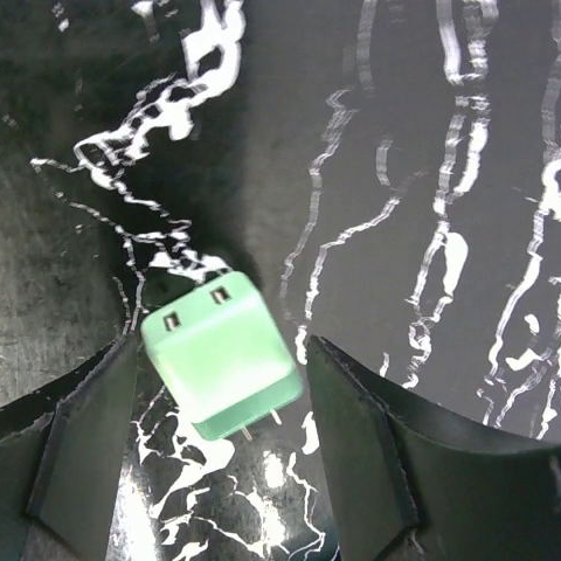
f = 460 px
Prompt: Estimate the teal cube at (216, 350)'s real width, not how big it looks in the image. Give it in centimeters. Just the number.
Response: 4.0

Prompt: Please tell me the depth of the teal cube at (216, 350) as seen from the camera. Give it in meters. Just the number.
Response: 0.144

